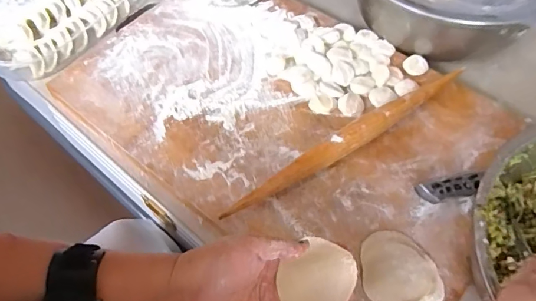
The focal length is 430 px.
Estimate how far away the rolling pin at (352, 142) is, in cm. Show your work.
Edges: (218, 218), (462, 70)
Physical size ≈ 33.9 cm
Size in the image = √((462 - 218)² + (218 - 70)²) = 285 px
Distance = focal length · physical size / size in the image = 430 · 33.9 / 285 = 51.1 cm
